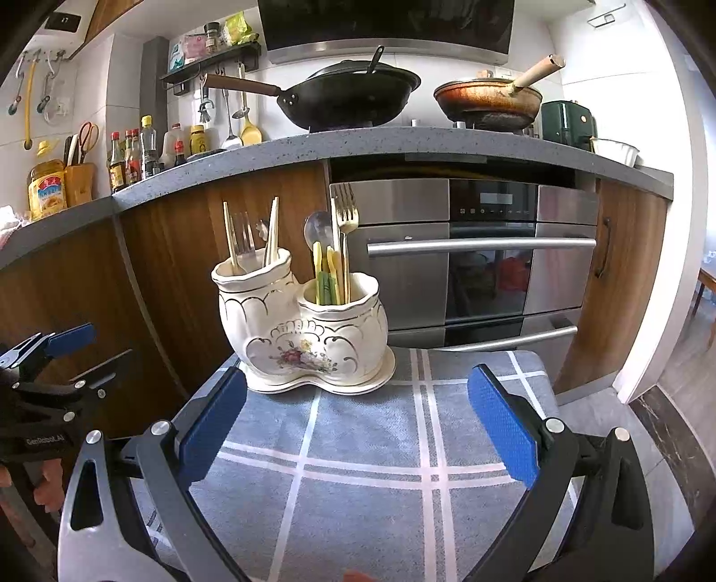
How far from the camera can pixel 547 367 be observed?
0.58m

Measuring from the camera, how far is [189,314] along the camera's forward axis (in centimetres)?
51.1

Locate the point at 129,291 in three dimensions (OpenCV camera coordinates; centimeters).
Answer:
(-49.8, -0.5, 46.1)

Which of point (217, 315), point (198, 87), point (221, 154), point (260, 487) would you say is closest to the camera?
point (260, 487)

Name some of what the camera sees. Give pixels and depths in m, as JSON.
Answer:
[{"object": "checked blue cloth", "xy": [367, 447], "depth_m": 0.225}, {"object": "fork", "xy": [244, 237], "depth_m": 0.278}]

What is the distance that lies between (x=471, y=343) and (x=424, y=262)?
0.717 feet

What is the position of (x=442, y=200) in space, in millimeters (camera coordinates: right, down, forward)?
(145, -154, 422)

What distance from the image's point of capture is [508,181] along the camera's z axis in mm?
406

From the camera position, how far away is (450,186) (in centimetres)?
41.2

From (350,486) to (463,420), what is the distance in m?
0.13

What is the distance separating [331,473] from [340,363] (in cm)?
10.3

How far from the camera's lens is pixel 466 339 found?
53.9 cm

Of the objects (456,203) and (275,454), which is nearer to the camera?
(275,454)

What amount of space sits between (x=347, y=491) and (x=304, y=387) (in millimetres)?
142

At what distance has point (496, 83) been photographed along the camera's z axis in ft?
1.44

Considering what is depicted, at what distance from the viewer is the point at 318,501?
0.18 meters

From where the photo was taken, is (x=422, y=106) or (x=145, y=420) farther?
(x=422, y=106)

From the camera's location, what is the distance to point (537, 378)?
0.861ft
